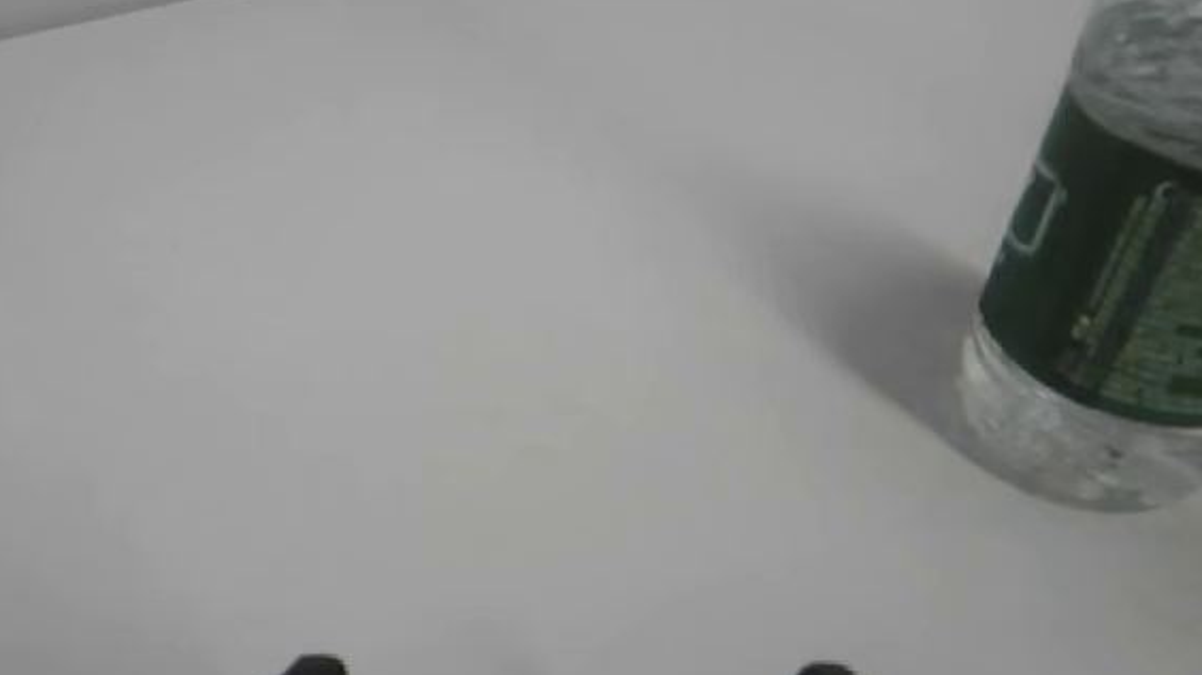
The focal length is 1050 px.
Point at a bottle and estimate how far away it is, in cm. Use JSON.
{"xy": [1124, 275], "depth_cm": 18.7}
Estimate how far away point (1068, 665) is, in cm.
19.1
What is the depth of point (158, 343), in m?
0.25
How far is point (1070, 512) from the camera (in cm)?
21.9
